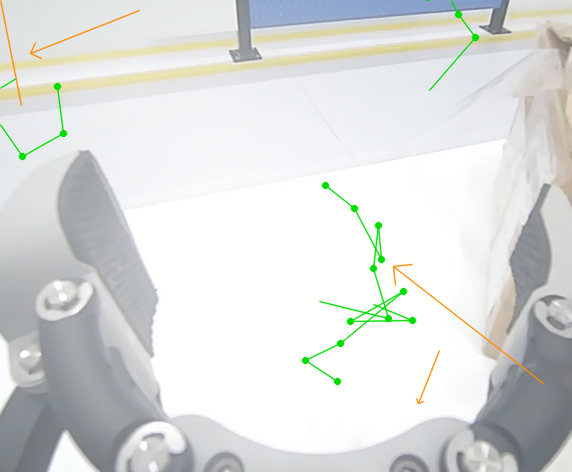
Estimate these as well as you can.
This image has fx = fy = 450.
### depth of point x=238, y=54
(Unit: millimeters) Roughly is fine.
2049

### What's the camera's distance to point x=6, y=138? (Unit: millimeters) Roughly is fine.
1571

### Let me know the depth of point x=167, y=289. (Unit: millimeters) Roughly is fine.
366

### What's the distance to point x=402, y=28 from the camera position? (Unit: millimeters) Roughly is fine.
2241

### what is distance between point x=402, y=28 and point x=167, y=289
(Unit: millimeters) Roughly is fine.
2322

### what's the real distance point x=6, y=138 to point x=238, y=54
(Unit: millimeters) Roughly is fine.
1044

